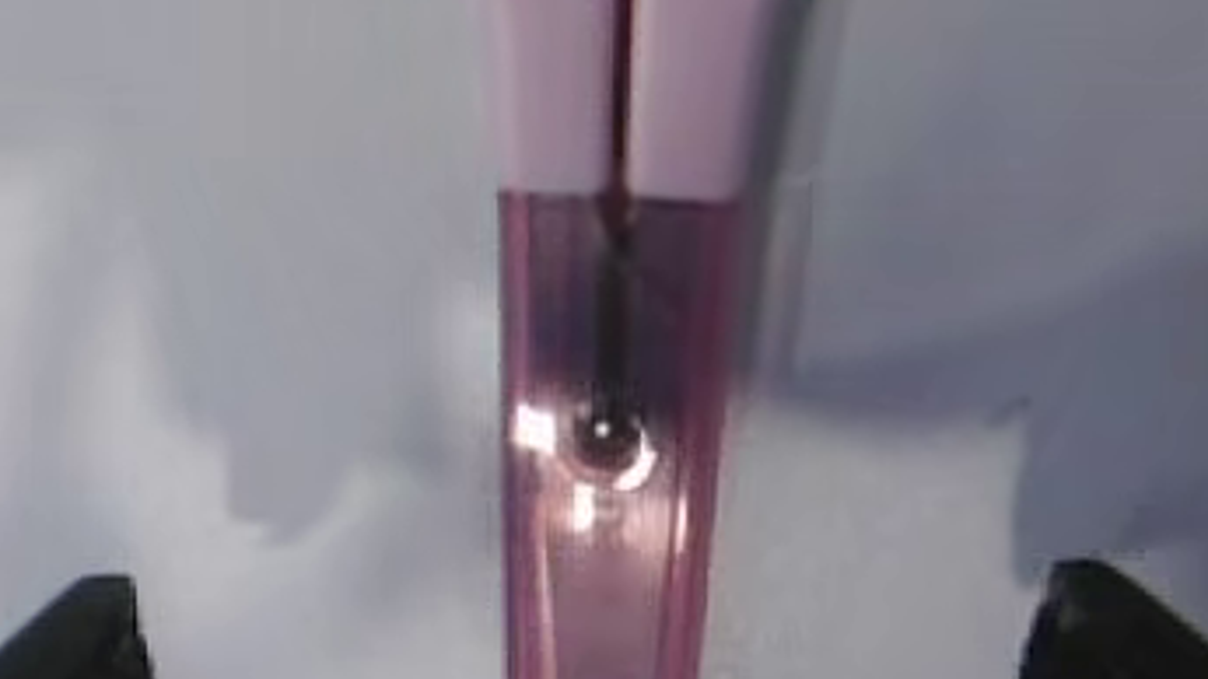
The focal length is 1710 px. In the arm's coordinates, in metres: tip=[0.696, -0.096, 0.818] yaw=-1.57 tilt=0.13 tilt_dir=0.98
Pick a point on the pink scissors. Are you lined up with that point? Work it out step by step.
Pink scissors: at (621, 239)
Spot straight below the gripper: (591, 506)
Offset right in the picture ~ 0.002 m
Offset up in the picture ~ 0.023 m
Picture right, in the arm's axes = (cos(yaw), sin(yaw)) = (cos(-1.57), sin(-1.57)) = (0.001, -1.000)
Picture up, in the arm's axes = (-sin(yaw), cos(yaw)) = (1.000, 0.001)
Move = offset right * picture right + offset up * picture up = 0.002 * (0.001, -1.000) + 0.023 * (1.000, 0.001) = (0.023, -0.002) m
Target = tip + move = (0.696, -0.096) + (0.023, -0.002) = (0.719, -0.098) m
Distance to move = sqrt(0.023**2 + (-0.002)**2) = 0.023 m
Lined up (within 0.02 m)? 0.023 >= 0.02, so no
